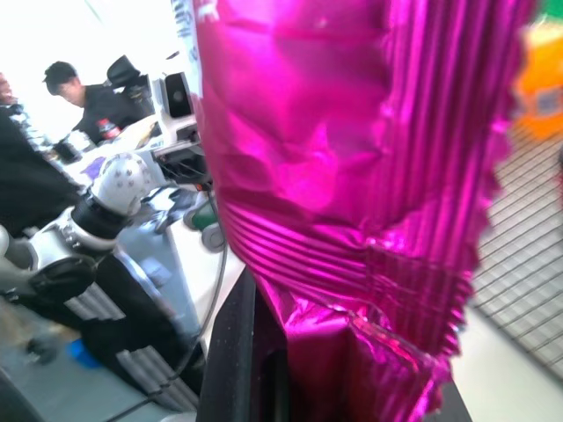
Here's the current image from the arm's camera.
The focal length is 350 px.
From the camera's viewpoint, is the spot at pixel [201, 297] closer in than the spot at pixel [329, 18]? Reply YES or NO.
NO
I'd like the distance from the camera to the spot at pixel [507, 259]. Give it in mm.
310 millimeters
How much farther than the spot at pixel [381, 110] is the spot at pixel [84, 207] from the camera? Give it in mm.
313 millimeters
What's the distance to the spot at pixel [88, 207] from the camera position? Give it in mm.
362 millimeters
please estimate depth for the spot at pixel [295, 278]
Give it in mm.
64 millimeters
